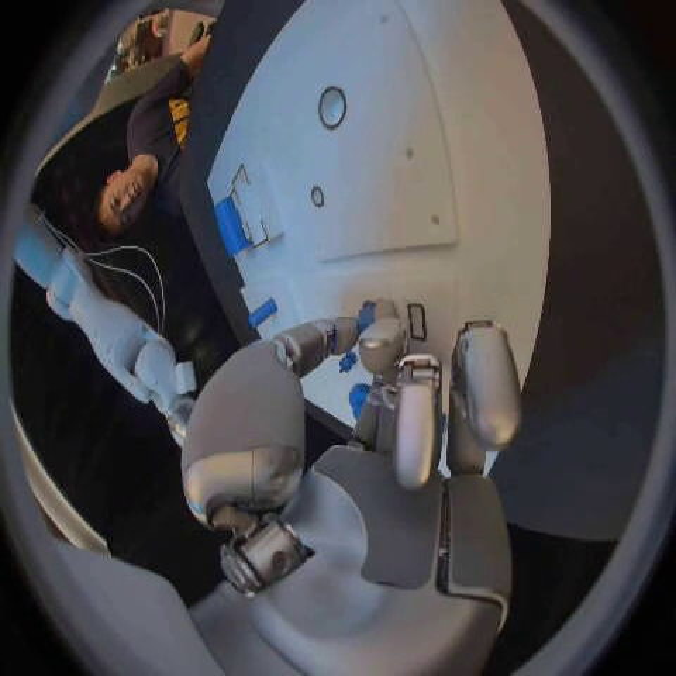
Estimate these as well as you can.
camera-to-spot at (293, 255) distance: 18.2 centimeters
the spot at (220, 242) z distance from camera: 31.5 centimeters
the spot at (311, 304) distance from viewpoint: 20.0 centimeters
